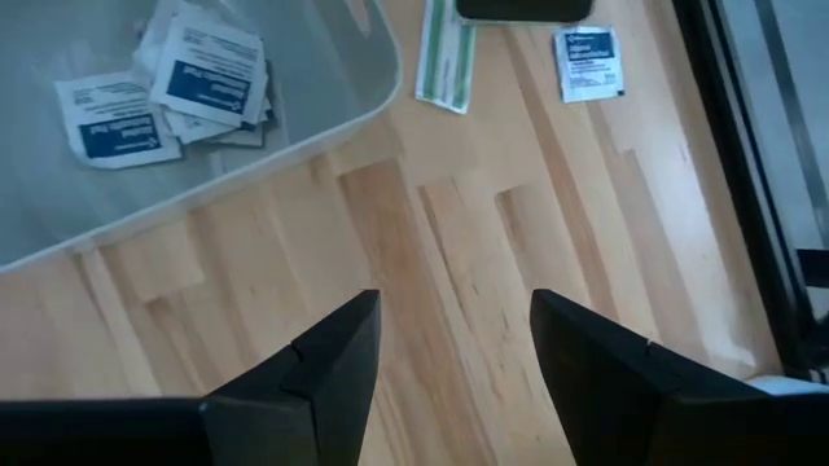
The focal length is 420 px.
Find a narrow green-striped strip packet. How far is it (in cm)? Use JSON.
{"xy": [447, 39], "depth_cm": 26.7}
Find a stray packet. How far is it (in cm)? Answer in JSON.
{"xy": [119, 136], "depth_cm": 21.8}
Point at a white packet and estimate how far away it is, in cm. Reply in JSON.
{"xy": [209, 84], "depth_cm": 22.3}
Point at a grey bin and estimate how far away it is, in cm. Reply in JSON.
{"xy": [75, 206], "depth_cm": 21.7}
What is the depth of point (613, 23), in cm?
29.6
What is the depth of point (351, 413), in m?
0.078
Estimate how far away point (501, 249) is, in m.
0.276
